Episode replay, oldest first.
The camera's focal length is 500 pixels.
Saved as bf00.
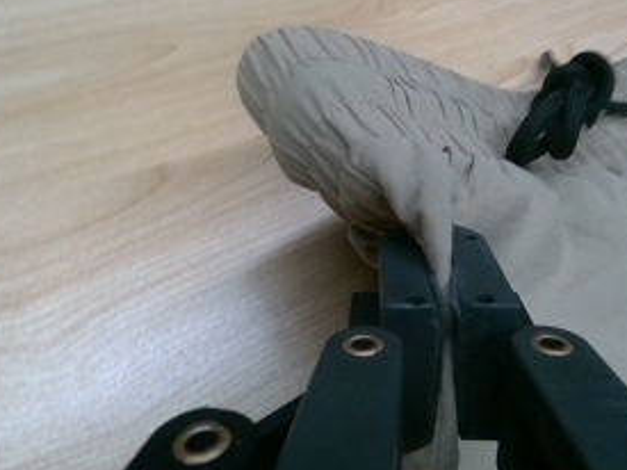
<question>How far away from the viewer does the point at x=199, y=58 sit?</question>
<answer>0.213 m</answer>
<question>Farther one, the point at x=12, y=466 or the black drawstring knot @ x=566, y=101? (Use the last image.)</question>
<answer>the black drawstring knot @ x=566, y=101</answer>
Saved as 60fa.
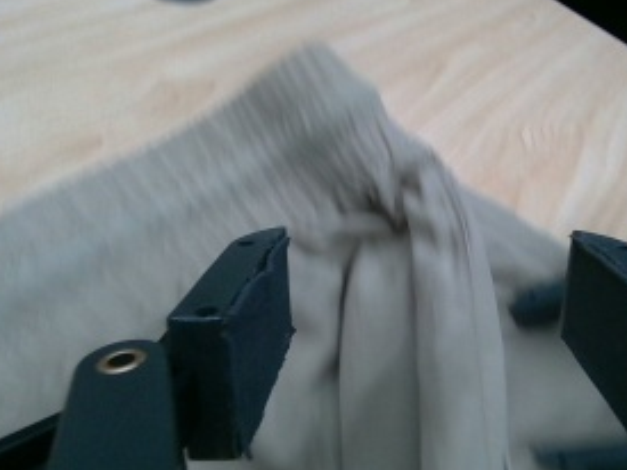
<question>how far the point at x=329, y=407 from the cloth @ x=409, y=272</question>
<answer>0.064 m</answer>
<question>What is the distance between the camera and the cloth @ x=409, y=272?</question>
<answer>0.205 m</answer>
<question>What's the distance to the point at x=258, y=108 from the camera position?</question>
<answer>0.248 m</answer>
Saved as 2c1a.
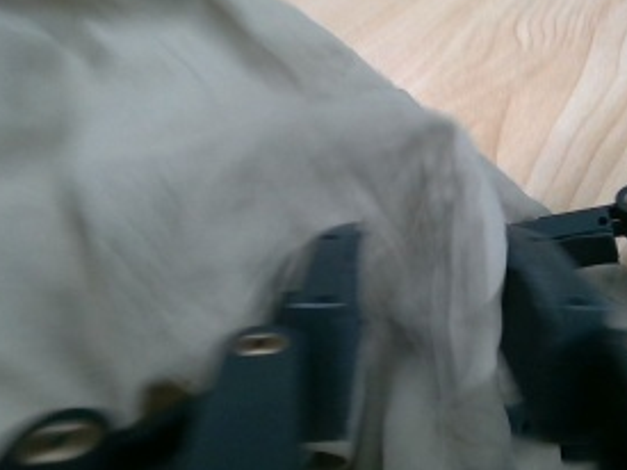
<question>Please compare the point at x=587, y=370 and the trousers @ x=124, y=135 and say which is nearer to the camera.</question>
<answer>the point at x=587, y=370</answer>
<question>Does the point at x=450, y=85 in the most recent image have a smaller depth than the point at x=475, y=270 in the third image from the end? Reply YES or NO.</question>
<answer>NO</answer>
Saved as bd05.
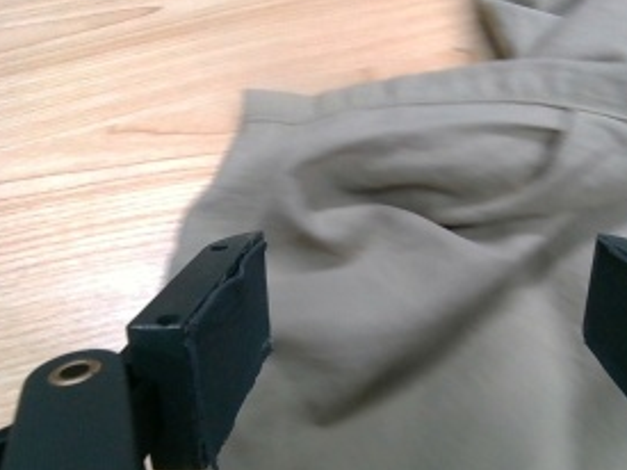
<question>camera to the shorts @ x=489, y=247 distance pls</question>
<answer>0.155 m</answer>
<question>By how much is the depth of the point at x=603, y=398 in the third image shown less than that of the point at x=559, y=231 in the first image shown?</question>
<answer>0.110 m</answer>
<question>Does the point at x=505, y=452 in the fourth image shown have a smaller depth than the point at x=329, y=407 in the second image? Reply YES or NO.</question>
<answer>YES</answer>
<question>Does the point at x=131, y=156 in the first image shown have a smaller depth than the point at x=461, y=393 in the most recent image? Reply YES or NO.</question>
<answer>NO</answer>
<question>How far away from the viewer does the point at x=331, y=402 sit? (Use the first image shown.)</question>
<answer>0.061 m</answer>
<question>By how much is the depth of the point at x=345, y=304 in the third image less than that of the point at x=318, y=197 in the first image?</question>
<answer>0.105 m</answer>
